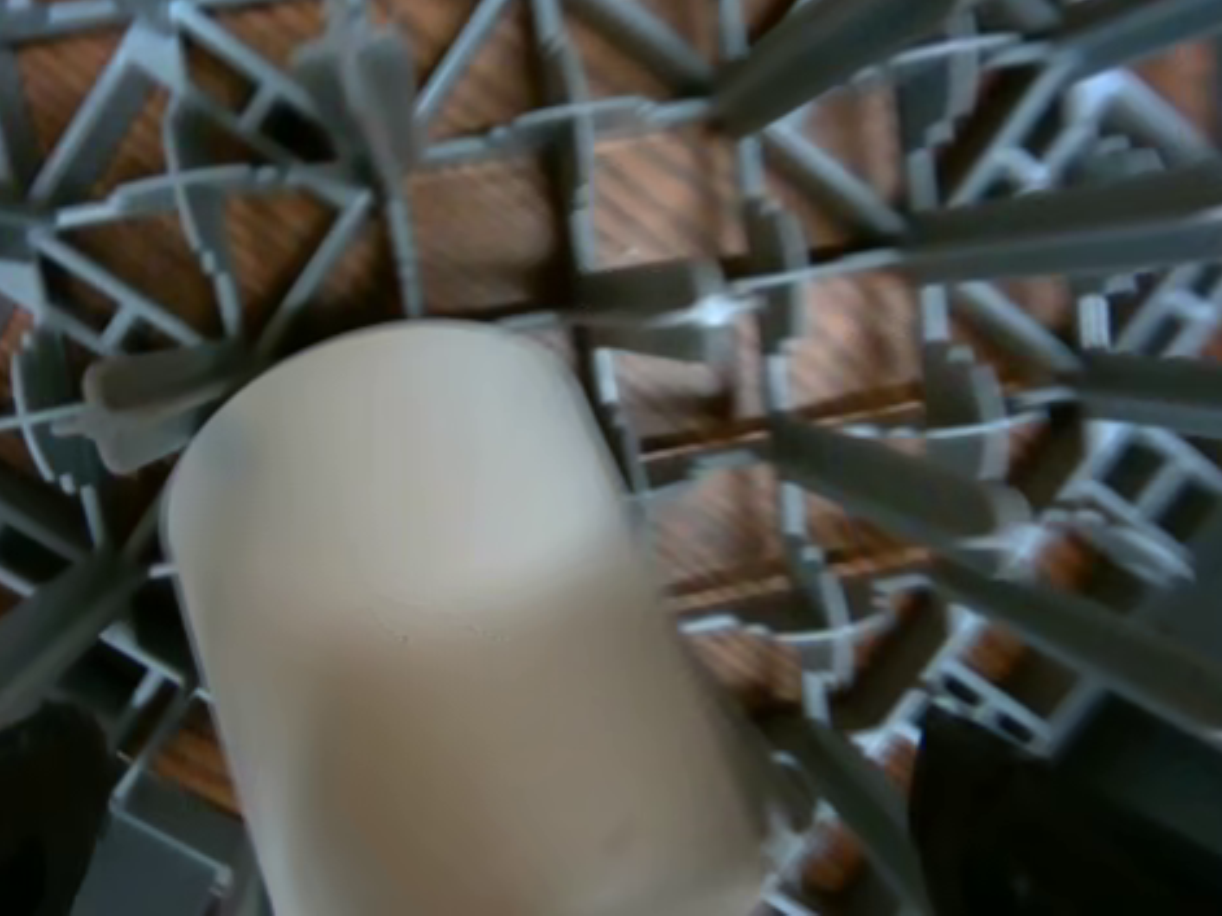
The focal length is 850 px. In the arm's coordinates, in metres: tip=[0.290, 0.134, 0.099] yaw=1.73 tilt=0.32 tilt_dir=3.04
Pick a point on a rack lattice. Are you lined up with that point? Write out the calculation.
Rack lattice: pixel (927, 242)
Where the gripper would land: (505, 750)
Error right in the image ≈ 0.091 m
Error up in the image ≈ 0.065 m
Image right, in the arm's axes = (cos(yaw), sin(yaw)) = (cos(1.73), sin(1.73)) = (-0.159, 0.987)
Image up, in the arm's axes = (-sin(yaw), cos(yaw)) = (-0.987, -0.159)
Move = error right × image right + error up × image up = 0.091 × (-0.159, 0.987) + 0.065 × (-0.987, -0.159) = (-0.079, 0.079) m
Target = tip + move = (0.290, 0.134) + (-0.079, 0.079) = (0.211, 0.213) m
Distance to move = √((-0.079)² + 0.079²) = 0.112 m
Lined up (within 0.02 m)? 0.112 ≥ 0.02, so no
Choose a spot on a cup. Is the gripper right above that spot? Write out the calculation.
Cup: pixel (437, 629)
Where the gripper would land: (505, 750)
Error right in the image ≈ -0.008 m
Error up in the image ≈ 0.011 m
Image right, in the arm's axes = (cos(yaw), sin(yaw)) = (cos(1.73), sin(1.73)) = (-0.159, 0.987)
Image up, in the arm's axes = (-sin(yaw), cos(yaw)) = (-0.987, -0.159)
Move = error right × image right + error up × image up = -0.008 × (-0.159, 0.987) + 0.011 × (-0.987, -0.159) = (-0.010, -0.010) m
Target = tip + move = (0.290, 0.134) + (-0.010, -0.010) = (0.280, 0.124) m
Distance to move = √((-0.010)² + (-0.010)²) = 0.014 m
Lined up (within 0.02 m)? 0.014 < 0.02, so yes
